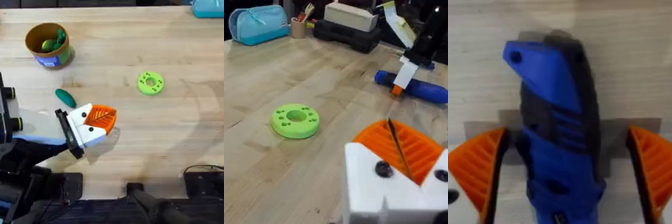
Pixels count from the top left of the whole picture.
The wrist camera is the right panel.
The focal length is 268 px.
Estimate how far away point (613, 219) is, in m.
0.23
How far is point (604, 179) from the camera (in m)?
0.21
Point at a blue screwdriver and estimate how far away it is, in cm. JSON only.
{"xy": [560, 110], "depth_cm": 17.6}
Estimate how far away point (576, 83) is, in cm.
17.2
